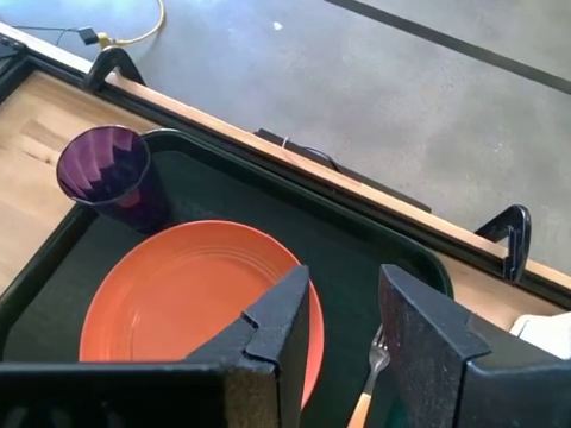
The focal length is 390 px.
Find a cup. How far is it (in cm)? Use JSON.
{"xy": [107, 176], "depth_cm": 42.4}
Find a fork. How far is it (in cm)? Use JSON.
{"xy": [377, 354], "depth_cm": 42.8}
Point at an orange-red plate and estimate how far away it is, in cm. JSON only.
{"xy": [192, 277], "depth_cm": 44.6}
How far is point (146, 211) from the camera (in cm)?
42.1
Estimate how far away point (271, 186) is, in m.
0.485
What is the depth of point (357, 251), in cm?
47.1
